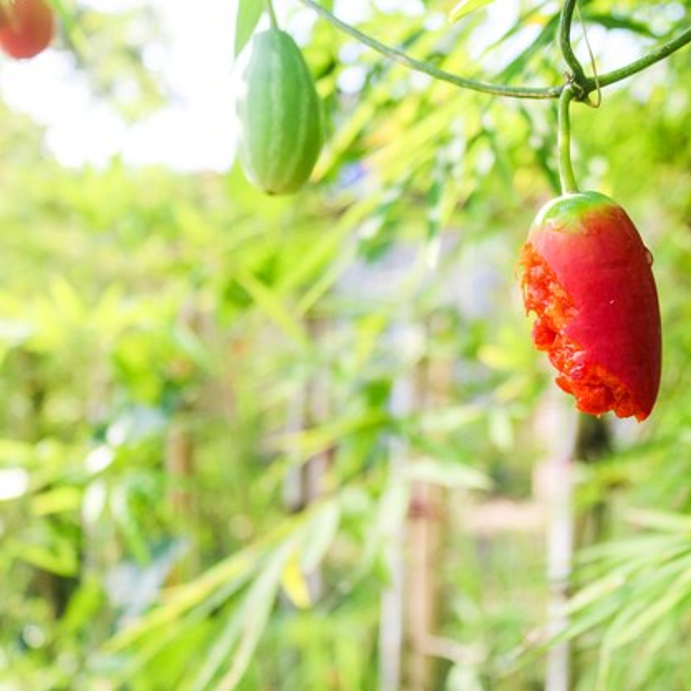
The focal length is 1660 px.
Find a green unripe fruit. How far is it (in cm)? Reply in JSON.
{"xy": [277, 115], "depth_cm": 45.0}
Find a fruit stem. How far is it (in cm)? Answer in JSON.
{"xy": [565, 143], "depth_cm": 37.6}
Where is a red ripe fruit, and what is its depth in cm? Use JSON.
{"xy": [594, 304], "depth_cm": 37.6}
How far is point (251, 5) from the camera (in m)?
0.43
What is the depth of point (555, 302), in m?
0.38
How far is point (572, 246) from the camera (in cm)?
37.4
